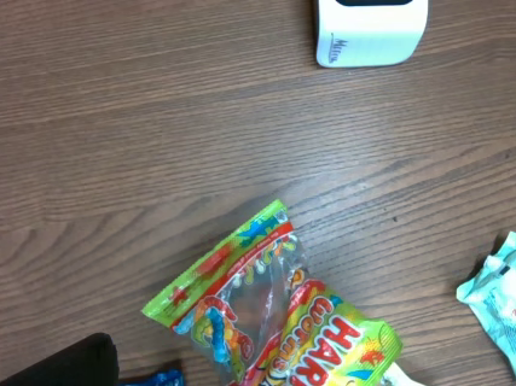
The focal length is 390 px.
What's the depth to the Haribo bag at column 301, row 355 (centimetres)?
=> 28.7
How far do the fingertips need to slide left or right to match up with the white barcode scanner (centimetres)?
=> right: 4.3
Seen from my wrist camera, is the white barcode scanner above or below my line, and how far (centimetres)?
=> up: 7.0
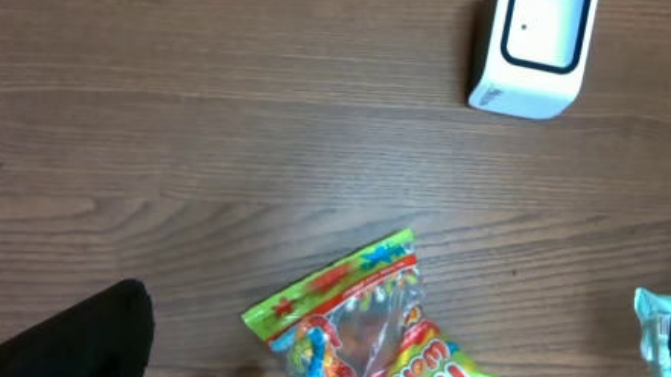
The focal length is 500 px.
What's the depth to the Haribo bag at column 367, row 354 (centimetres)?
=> 35.8
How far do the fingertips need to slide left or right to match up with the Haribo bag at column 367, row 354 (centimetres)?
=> left: 2.7
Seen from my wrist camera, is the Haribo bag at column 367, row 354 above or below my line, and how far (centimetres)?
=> down: 22.8
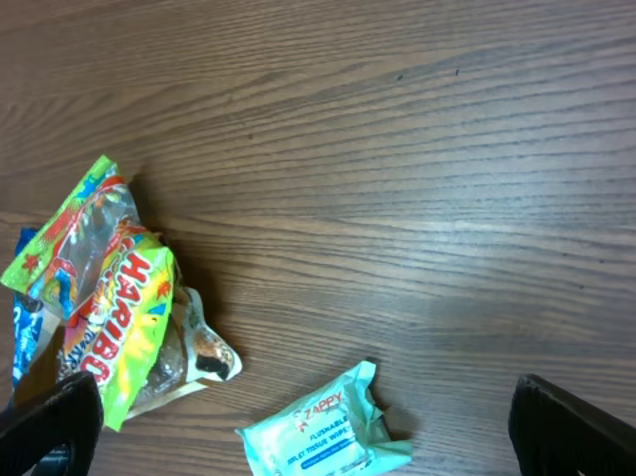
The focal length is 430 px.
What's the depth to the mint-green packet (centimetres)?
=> 29.2
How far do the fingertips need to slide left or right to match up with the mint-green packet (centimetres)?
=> right: 1.3
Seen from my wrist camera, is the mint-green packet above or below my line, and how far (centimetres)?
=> down: 17.5
